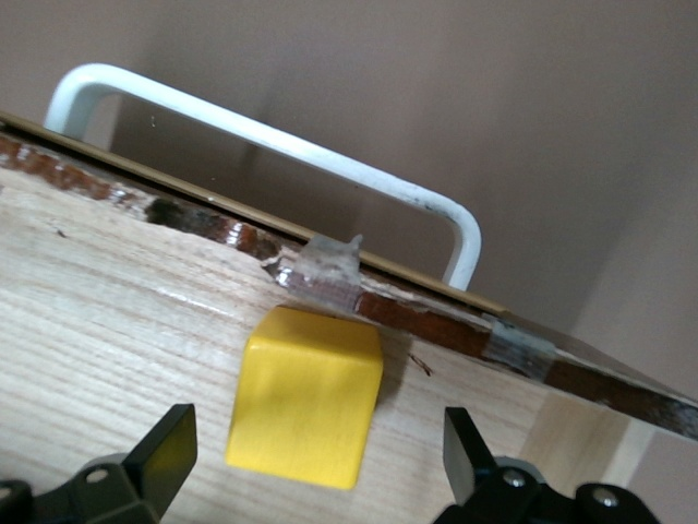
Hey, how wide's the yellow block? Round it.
2in
